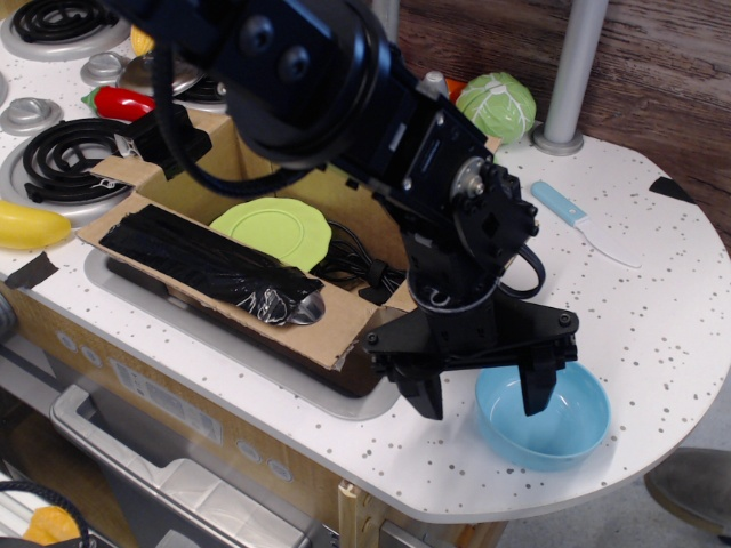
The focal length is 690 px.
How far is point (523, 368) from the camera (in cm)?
33.6
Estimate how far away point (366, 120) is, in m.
0.175
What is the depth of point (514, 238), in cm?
27.6
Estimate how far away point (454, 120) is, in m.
0.218
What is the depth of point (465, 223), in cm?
24.2
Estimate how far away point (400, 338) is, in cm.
33.8
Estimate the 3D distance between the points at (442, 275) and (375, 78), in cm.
12.1
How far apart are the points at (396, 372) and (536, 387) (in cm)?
6.9
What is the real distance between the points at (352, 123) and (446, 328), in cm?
15.5
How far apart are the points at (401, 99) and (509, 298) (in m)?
0.159
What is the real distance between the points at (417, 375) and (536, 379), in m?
0.057
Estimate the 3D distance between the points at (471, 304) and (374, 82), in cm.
13.4
